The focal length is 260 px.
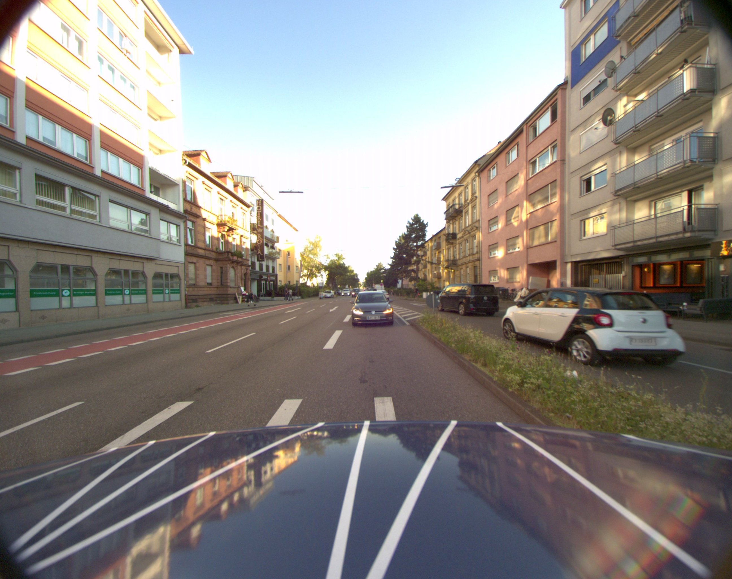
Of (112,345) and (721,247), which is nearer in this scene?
(112,345)

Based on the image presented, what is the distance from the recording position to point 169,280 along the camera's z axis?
67.7ft

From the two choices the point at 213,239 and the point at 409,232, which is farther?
the point at 409,232

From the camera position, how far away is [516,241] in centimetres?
2427

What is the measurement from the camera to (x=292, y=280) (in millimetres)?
50384

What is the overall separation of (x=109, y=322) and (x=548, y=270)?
3093cm

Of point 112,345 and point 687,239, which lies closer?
point 112,345

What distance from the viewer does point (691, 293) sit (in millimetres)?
13910

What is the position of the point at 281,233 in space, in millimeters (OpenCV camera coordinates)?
(-16246, -11047, 48673)

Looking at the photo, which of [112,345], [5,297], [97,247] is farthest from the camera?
[97,247]

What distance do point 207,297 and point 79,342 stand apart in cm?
1638

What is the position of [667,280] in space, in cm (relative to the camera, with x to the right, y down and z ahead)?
(1621, -65, 1387)

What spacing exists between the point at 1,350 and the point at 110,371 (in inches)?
276

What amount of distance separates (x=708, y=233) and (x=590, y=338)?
1144 centimetres

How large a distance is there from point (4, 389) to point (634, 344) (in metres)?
11.3

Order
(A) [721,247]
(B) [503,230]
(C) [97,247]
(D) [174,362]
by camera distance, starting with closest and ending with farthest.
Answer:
(D) [174,362] < (A) [721,247] < (C) [97,247] < (B) [503,230]

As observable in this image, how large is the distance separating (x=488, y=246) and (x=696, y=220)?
19380mm

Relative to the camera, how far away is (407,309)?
19429 mm

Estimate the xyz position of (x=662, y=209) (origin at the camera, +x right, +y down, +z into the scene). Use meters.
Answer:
(14.82, -4.17, 12.89)

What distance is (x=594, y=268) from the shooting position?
1739cm

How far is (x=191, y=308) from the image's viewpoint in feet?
74.0

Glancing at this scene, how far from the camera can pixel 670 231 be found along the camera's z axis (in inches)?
434

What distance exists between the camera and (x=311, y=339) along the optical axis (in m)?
8.93
